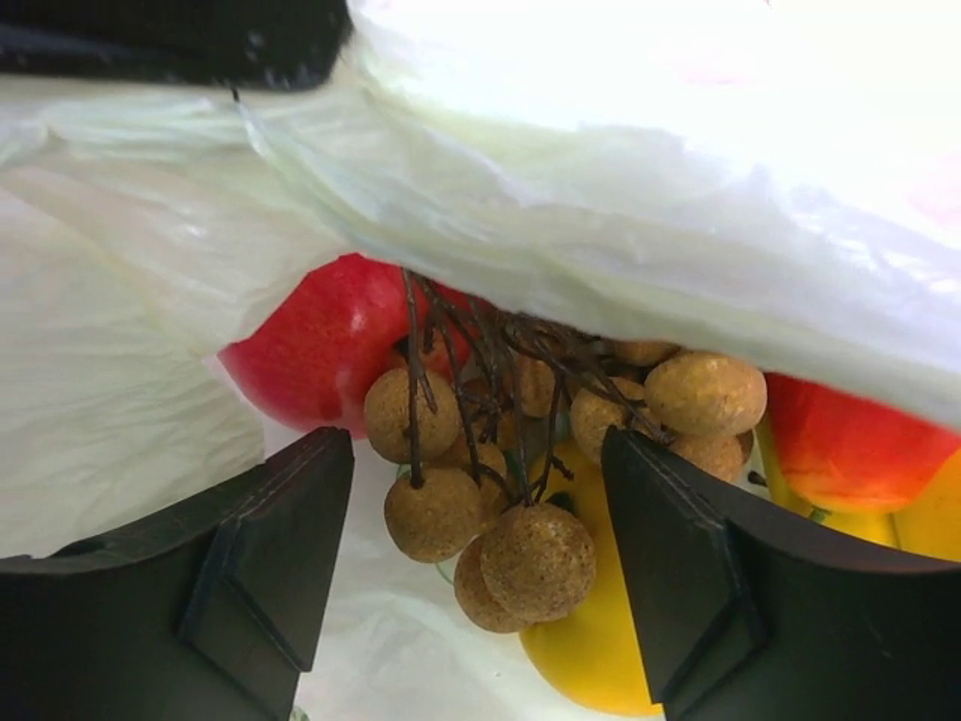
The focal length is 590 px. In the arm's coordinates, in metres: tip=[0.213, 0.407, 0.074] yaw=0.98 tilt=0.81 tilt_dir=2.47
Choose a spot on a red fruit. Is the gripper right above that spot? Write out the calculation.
Red fruit: at (308, 367)
Spot straight below the gripper: (465, 431)
Error right in the image ≈ -0.039 m
Error up in the image ≈ 0.017 m
Image right, in the arm's axes = (cos(yaw), sin(yaw)) = (cos(0.98), sin(0.98)) = (0.557, 0.830)
Image up, in the arm's axes = (-sin(yaw), cos(yaw)) = (-0.830, 0.557)
Move = error right * image right + error up * image up = -0.039 * (0.557, 0.830) + 0.017 * (-0.830, 0.557) = (-0.036, -0.023) m
Target = tip + move = (0.213, 0.407) + (-0.036, -0.023) = (0.177, 0.384) m
Distance to move = sqrt((-0.036)^2 + (-0.023)^2) = 0.043 m
Lined up (within 0.02 m)? 0.043 >= 0.02, so no
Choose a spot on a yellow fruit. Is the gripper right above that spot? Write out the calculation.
Yellow fruit: at (586, 654)
Spot straight below the gripper: (465, 431)
Error right in the image ≈ 0.032 m
Error up in the image ≈ -0.059 m
Image right, in the arm's axes = (cos(yaw), sin(yaw)) = (cos(0.98), sin(0.98)) = (0.557, 0.830)
Image up, in the arm's axes = (-sin(yaw), cos(yaw)) = (-0.830, 0.557)
Move = error right * image right + error up * image up = 0.032 * (0.557, 0.830) + (-0.059) * (-0.830, 0.557) = (0.067, -0.006) m
Target = tip + move = (0.213, 0.407) + (0.067, -0.006) = (0.280, 0.401) m
Distance to move = sqrt(0.067^2 + (-0.006)^2) = 0.067 m
Lined up (within 0.02 m)? 0.067 >= 0.02, so no
